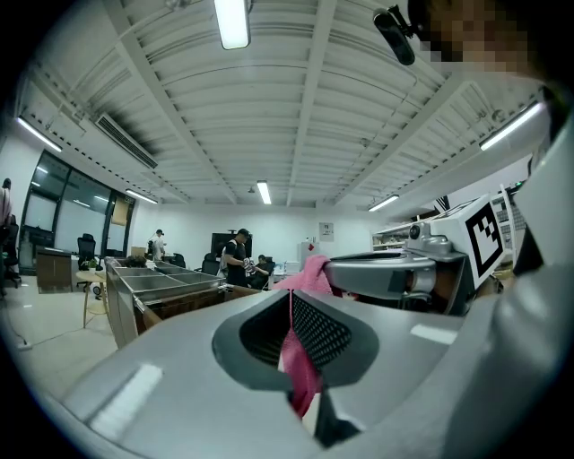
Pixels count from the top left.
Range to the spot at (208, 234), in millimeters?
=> Estimated at 3726 mm.
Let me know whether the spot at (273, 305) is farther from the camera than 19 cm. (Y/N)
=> N
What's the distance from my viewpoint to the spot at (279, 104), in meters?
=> Around 1.469 m.
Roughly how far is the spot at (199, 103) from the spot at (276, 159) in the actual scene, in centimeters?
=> I'd say 156.7 cm.
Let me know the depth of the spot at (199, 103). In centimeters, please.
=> I'd say 126.1 cm.
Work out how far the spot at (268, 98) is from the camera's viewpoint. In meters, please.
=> Close to 1.373 m.
